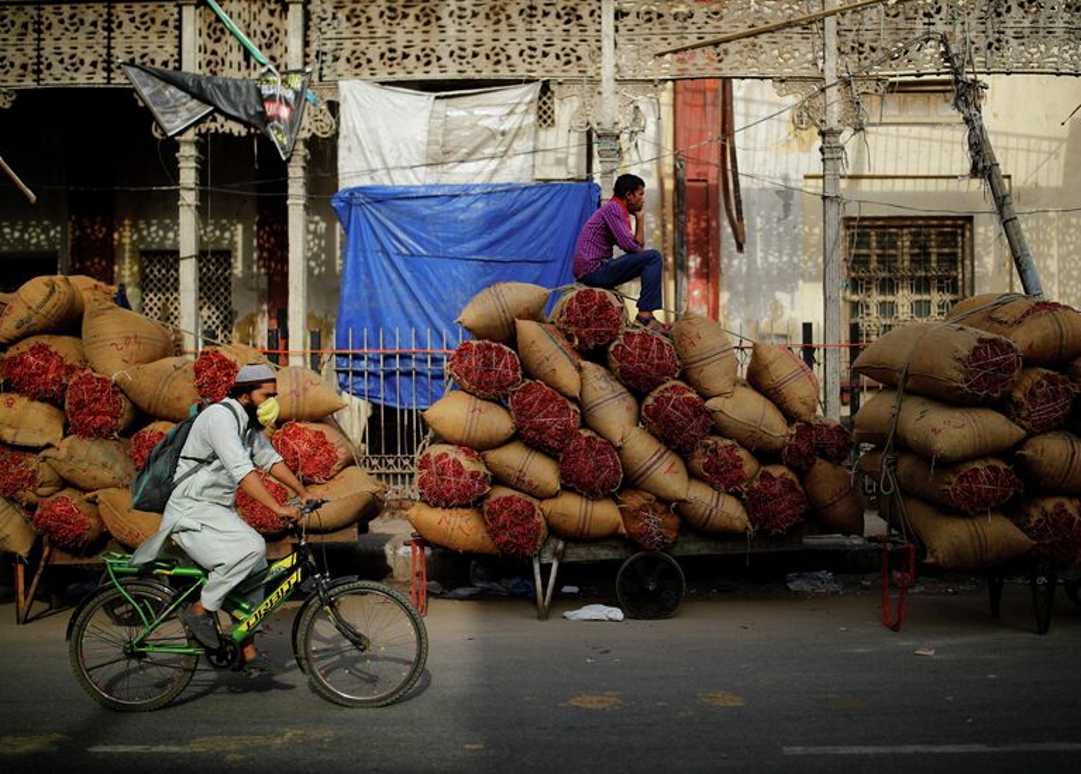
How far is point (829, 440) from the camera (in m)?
7.430
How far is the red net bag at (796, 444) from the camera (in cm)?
732.8
